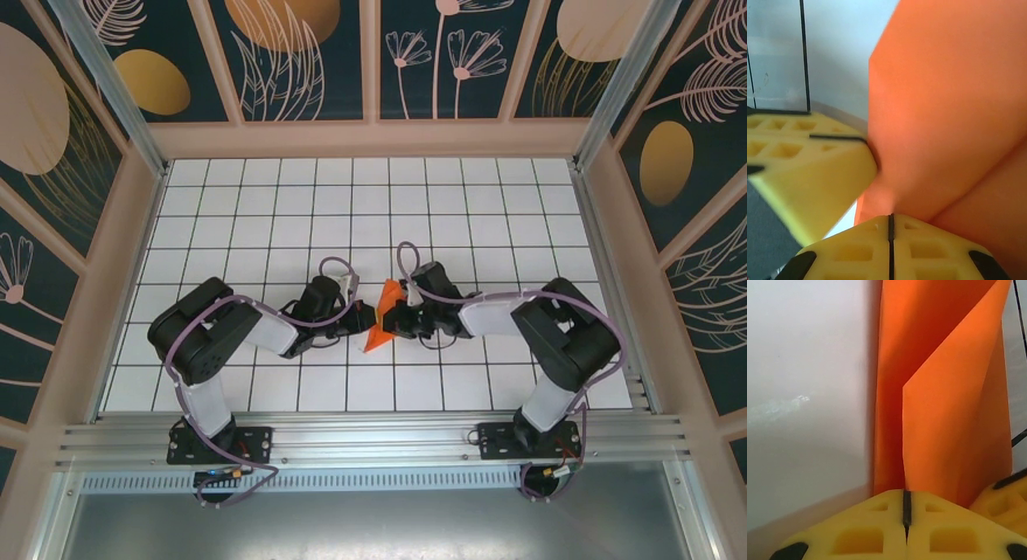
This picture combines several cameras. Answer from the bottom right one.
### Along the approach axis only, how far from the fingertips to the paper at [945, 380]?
Looks like 3.2 centimeters.

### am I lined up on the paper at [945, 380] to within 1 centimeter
No.

